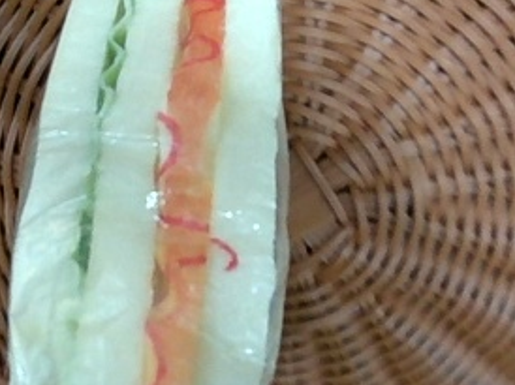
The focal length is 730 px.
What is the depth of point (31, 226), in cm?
14.0
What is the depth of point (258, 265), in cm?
13.6
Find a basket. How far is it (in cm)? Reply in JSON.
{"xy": [493, 89], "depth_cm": 20.5}
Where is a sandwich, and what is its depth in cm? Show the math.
Location: (156, 275)
Opposite edges: (14, 266), (284, 266)
Apparent span = 284 − 14 = 270 px
True span ≈ 5.1 cm
Depth = focal length × true span / apparent span = 730 × 5.1 / 270 = 13.8 cm
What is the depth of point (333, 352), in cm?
23.3
